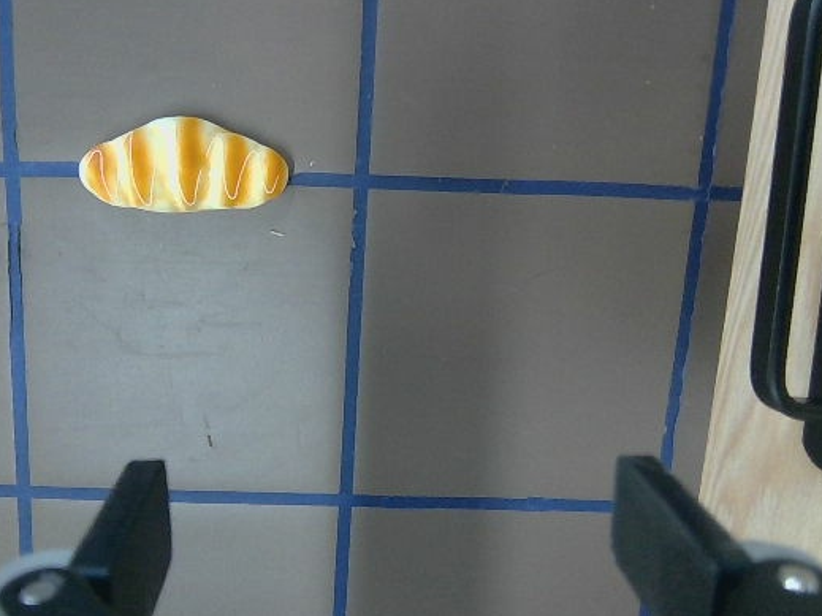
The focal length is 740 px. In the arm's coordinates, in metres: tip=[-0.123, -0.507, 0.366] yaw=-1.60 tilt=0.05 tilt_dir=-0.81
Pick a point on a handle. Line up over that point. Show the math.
Handle: at (808, 24)
Where the gripper would land: (346, 258)
Error right in the image ≈ 0.187 m
Error up in the image ≈ 0.119 m
Image right, in the arm's axes = (cos(yaw), sin(yaw)) = (cos(-1.60), sin(-1.60)) = (-0.029, -1.000)
Image up, in the arm's axes = (-sin(yaw), cos(yaw)) = (1.000, -0.029)
Move = error right × image right + error up × image up = 0.187 × (-0.029, -1.000) + 0.119 × (1.000, -0.029) = (0.114, -0.190) m
New position = tip + move = (-0.123, -0.507) + (0.114, -0.190) = (-0.009, -0.697) m
Distance to move = √(0.114² + (-0.190)²) = 0.222 m
Lined up already (within 0.02 m)? 0.222 ≥ 0.02, so no
